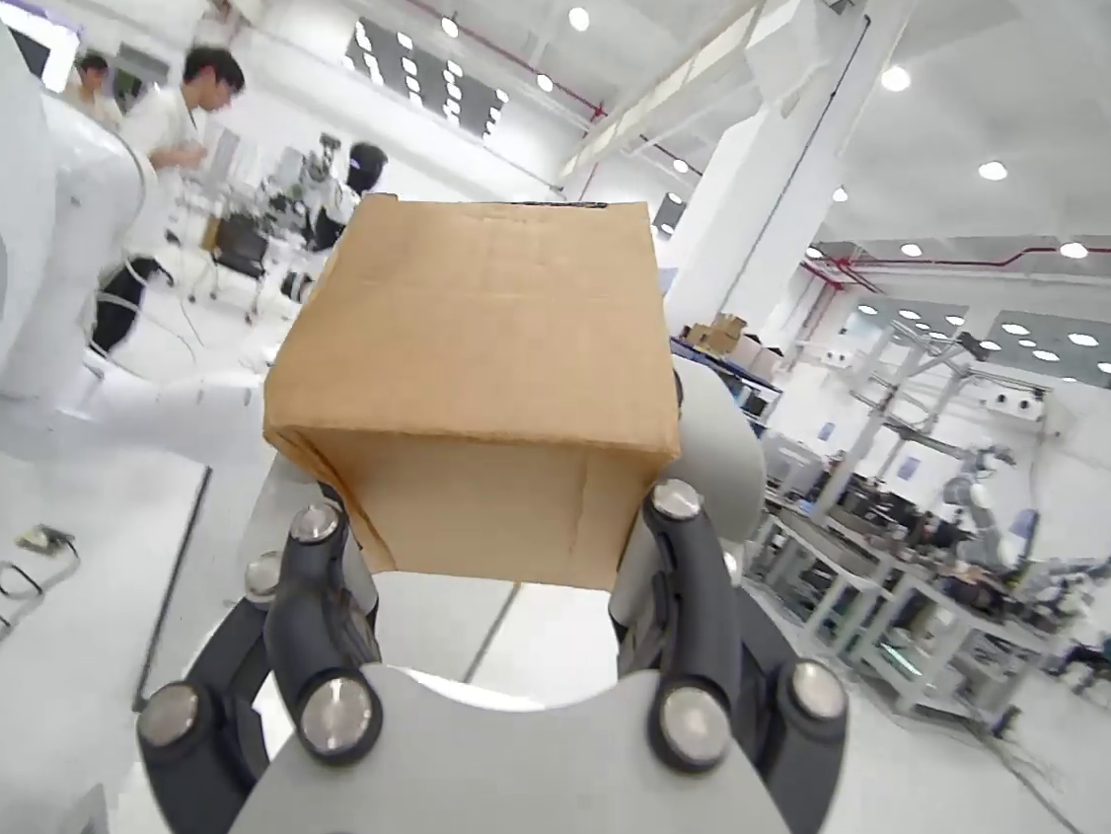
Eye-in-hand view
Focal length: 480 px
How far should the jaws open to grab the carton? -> 0.077 m
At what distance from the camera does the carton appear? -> 0.093 m
